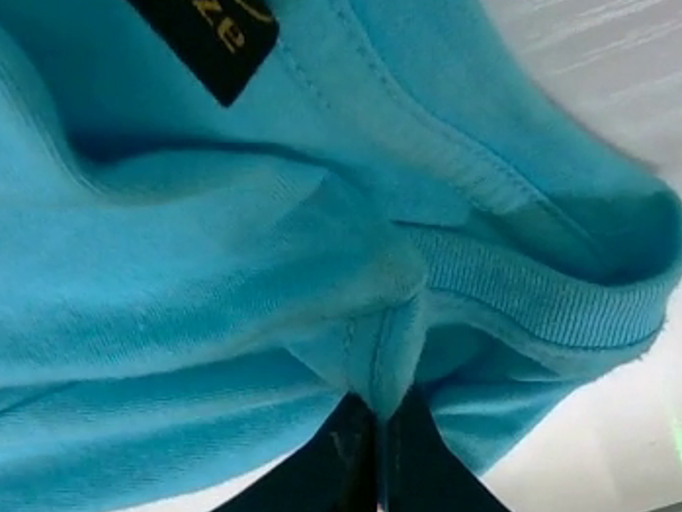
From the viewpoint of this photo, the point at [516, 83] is 4.2 inches away.
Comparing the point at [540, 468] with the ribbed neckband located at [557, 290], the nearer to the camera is the ribbed neckband located at [557, 290].
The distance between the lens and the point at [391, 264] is 4.9 inches.
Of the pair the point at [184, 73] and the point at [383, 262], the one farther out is the point at [383, 262].
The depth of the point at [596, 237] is 5.0 inches.
